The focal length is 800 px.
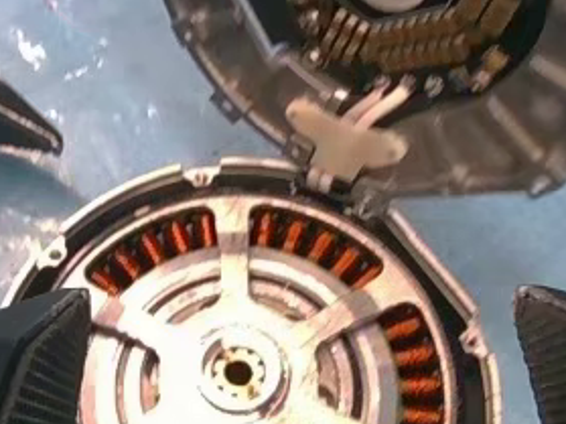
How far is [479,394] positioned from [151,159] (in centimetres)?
10.6

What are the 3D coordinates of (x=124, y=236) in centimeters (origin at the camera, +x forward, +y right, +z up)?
(16.4, -3.3, -0.5)

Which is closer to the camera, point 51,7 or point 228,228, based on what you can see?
point 228,228

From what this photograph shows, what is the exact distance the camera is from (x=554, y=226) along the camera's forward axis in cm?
21.5

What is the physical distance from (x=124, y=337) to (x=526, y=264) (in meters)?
0.106

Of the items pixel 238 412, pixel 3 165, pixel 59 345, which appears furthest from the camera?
pixel 3 165

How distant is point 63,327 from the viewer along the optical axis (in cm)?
9.1

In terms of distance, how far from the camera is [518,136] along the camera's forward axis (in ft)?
0.477

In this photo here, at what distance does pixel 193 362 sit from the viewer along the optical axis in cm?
15.8

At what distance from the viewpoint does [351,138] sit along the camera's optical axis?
0.523 ft

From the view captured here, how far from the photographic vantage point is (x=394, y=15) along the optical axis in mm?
145

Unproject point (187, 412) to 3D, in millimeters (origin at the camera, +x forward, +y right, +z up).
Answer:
(154, -18, -39)

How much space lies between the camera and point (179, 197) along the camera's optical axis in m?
0.169

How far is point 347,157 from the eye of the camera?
0.533 feet

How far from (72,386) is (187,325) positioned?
68mm

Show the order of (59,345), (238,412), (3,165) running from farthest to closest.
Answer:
(3,165), (238,412), (59,345)

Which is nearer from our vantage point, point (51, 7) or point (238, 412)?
point (238, 412)

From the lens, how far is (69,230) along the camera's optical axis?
162 mm

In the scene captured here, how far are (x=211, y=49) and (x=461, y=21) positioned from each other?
0.049 m

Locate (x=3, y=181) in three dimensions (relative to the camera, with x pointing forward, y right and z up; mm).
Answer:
(210, -75, 8)

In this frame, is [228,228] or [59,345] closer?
[59,345]

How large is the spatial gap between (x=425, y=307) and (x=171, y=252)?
0.052 metres

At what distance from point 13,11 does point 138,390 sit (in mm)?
132
